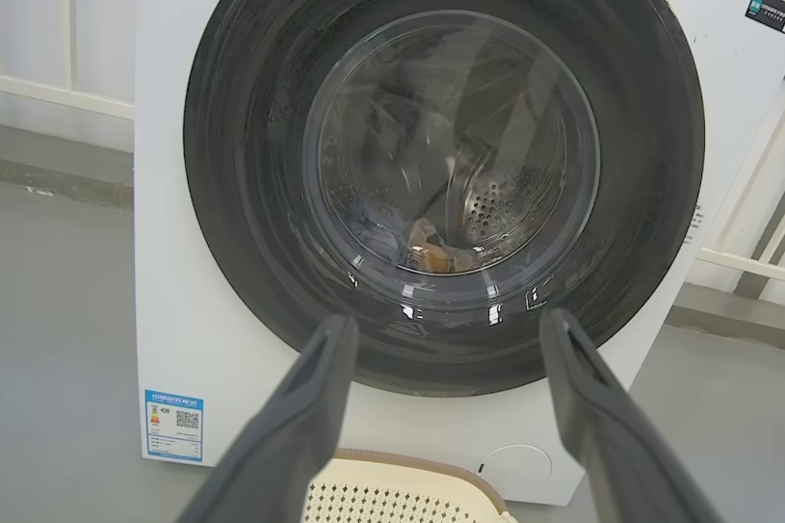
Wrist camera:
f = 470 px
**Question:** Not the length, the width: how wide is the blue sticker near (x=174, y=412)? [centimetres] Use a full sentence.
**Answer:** For the blue sticker near (x=174, y=412), the width is 6.2 centimetres.

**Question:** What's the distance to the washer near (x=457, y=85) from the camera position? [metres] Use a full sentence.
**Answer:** The distance between the lens and the washer near (x=457, y=85) is 0.430 metres.

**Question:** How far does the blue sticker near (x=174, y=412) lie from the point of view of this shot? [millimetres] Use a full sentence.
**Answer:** Seen from the camera, the blue sticker near (x=174, y=412) lies at a depth of 513 millimetres.

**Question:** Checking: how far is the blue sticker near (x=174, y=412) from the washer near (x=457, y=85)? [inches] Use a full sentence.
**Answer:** The straight-line distance between the blue sticker near (x=174, y=412) and the washer near (x=457, y=85) is 18.5 inches.

